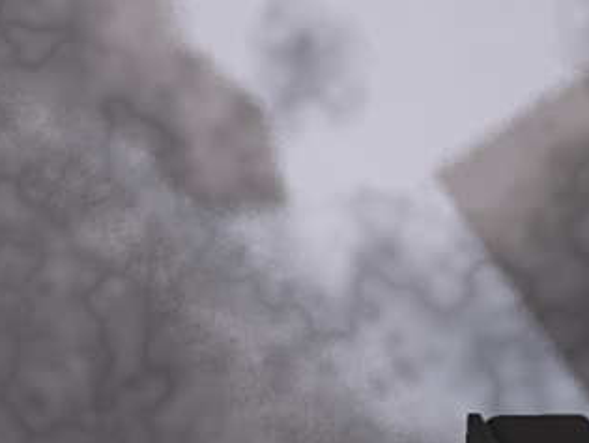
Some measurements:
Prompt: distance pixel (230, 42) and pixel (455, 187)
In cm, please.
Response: Approx. 5.4 cm.

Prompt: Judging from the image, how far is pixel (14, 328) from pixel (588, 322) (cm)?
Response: Approx. 11.4 cm.

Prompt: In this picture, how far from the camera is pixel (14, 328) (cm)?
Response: Approx. 17.6 cm.

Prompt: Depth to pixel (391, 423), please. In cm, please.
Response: Approx. 17.7 cm.

